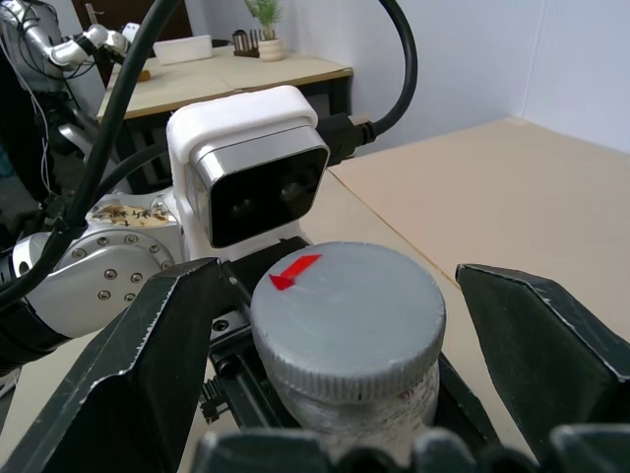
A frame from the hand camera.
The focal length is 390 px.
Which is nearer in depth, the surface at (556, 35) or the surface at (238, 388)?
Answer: the surface at (238, 388)
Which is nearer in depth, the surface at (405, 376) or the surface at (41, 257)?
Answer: the surface at (405, 376)
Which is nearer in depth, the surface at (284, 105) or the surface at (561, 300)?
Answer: the surface at (561, 300)
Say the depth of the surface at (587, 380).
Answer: ~60 millimeters
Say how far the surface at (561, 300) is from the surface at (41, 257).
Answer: ~162 millimeters
